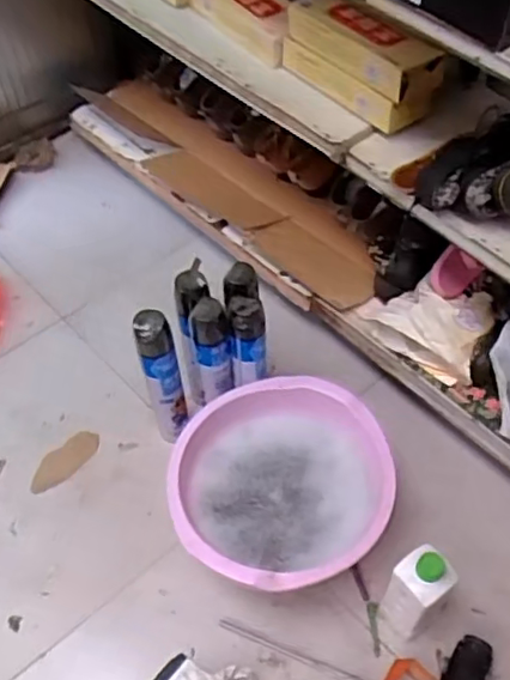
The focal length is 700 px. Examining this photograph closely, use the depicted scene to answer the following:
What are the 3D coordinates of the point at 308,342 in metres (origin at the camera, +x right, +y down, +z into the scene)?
(0.114, 0.007, 1.492)

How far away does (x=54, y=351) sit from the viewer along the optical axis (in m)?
1.464

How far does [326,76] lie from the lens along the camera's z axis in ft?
3.968

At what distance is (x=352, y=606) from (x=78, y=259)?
1.000 meters

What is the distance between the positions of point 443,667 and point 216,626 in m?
0.380

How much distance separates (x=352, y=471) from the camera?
4.019 ft

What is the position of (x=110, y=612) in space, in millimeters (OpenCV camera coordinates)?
(-242, 457, 1155)

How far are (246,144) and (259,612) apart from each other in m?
0.952

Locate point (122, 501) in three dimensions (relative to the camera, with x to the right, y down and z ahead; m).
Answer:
(-0.243, 0.297, 1.282)

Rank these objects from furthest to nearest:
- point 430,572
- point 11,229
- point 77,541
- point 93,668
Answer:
1. point 11,229
2. point 77,541
3. point 93,668
4. point 430,572

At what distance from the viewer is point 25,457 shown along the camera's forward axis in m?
1.335

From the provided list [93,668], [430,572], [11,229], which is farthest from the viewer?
[11,229]

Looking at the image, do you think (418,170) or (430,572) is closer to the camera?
(430,572)

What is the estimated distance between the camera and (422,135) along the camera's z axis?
3.909ft

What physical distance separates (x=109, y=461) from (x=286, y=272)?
513mm

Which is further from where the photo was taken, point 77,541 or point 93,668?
point 77,541

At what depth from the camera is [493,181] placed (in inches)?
41.68

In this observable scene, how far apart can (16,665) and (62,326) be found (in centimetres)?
67.2

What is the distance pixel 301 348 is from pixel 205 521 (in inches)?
19.21

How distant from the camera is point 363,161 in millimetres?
1189

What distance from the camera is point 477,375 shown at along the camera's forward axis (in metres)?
1.271

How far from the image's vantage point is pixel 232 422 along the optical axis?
124.9 cm

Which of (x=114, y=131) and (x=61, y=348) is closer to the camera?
(x=61, y=348)
